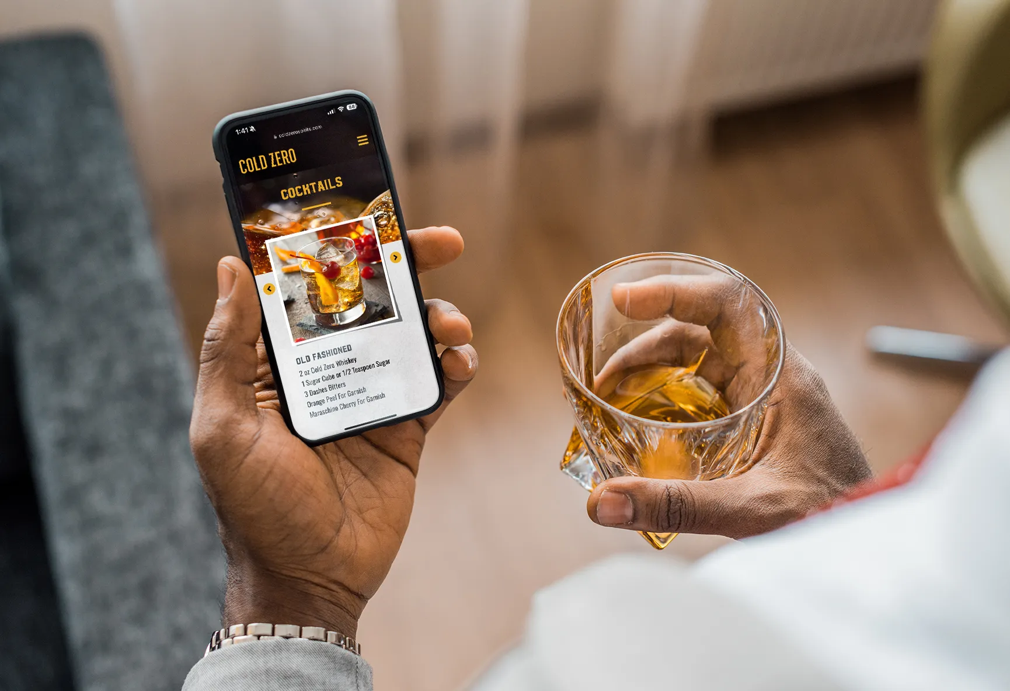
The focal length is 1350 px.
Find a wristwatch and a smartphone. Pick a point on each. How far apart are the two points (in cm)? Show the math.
Wristwatch: pixel (278, 634), depth: about 56.7 cm
Smartphone: pixel (329, 264), depth: about 58.5 cm
Gap across the image: about 15.8 cm
Depth gap = 58.5 - 56.7 = 1.8 cm
Straight-line distance = sqrt(gap across the image^2 + depth gap^2) = sqrt(15.8^2 + 1.8^2) = 15.9 cm
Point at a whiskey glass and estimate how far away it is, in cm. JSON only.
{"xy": [674, 350], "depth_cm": 57.6}
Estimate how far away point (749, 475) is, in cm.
56.3
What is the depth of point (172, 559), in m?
0.657
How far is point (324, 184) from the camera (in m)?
0.586
